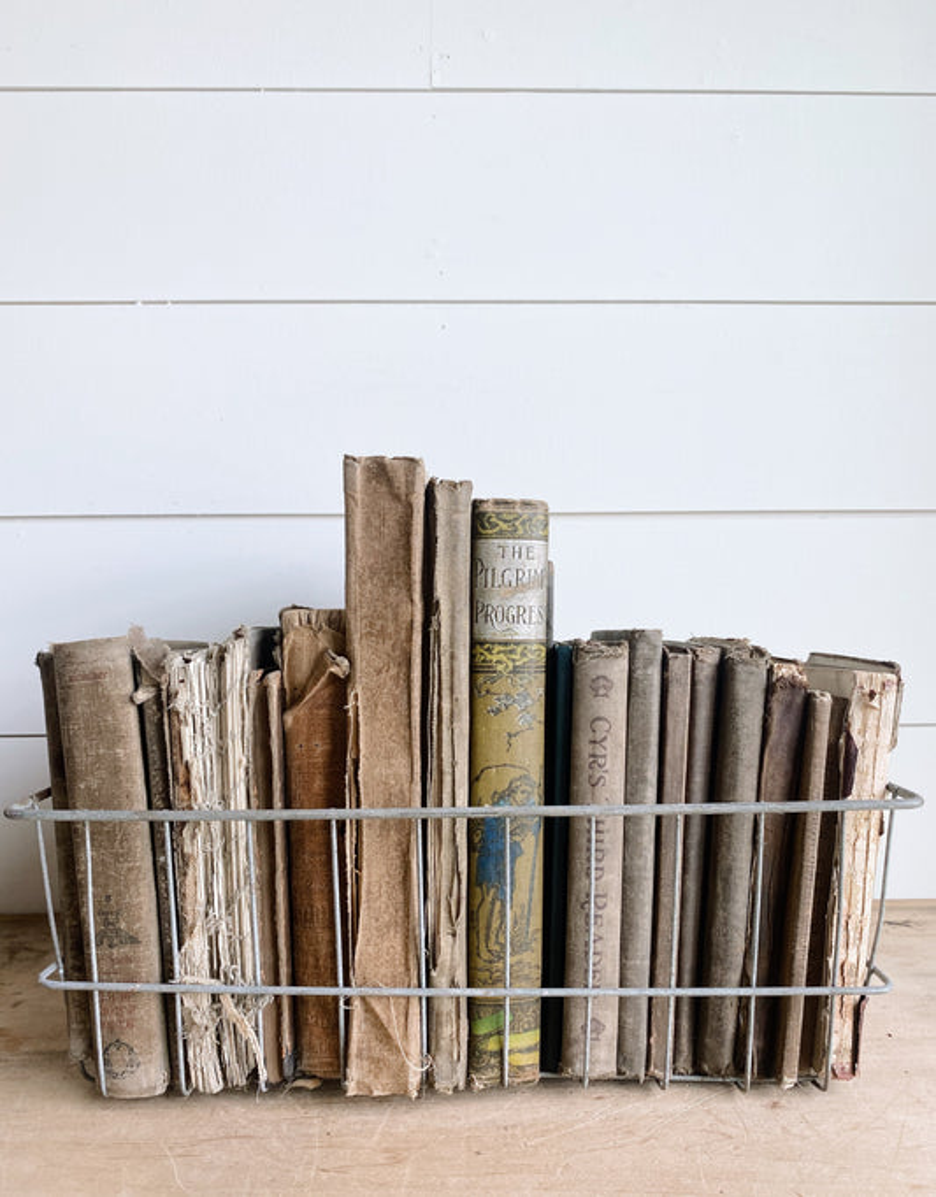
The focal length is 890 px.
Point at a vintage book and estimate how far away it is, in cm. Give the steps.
Pixel: (387, 767)
Edge pixels: (381, 1094), (387, 462)
Span in pixels = √((387 - 381)² + (1094 - 462)²) = 632 px
Actual span ≈ 26.5 cm
Distance from the camera = focal length × actual span / span in pixels = 890 × 26.5 / 632 = 37.3 cm
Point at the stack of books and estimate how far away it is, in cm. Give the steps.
Pixel: (460, 831)
Edge pixels: (60, 824), (875, 838)
Span in pixels = √((875 - 60)² + (838 - 824)²) = 815 px
Actual span ≈ 35.0 cm
Distance from the camera = focal length × actual span / span in pixels = 890 × 35.0 / 815 = 38.2 cm
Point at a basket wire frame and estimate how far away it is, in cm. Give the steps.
Pixel: (425, 994)
Edge pixels: (46, 910), (882, 924)
Span in pixels = √((882 - 46)² + (924 - 910)²) = 836 px
Actual span ≈ 35.3 cm
Distance from the camera = focal length × actual span / span in pixels = 890 × 35.3 / 836 = 37.6 cm
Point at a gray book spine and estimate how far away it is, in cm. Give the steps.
Pixel: (729, 852)
Edge pixels: (715, 1073), (743, 645)
Span in pixels = √((743 - 715)² + (1073 - 645)²) = 429 px
Actual span ≈ 18.7 cm
Distance from the camera = focal length × actual span / span in pixels = 890 × 18.7 / 429 = 38.8 cm
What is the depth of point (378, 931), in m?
0.377
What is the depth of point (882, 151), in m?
0.536
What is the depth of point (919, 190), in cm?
54.0
